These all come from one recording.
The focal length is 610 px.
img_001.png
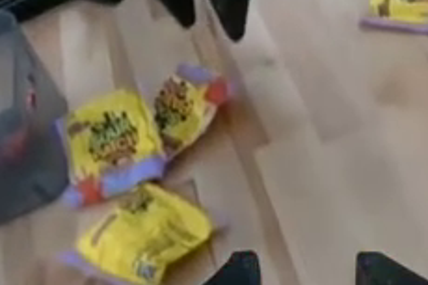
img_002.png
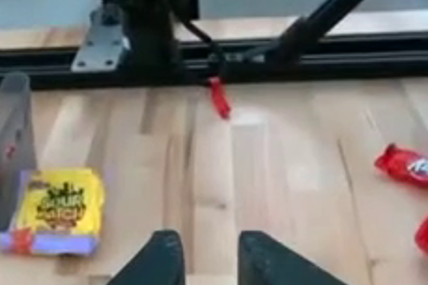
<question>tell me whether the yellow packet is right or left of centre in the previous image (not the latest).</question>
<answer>Left.</answer>
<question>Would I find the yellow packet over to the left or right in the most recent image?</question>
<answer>Left.</answer>
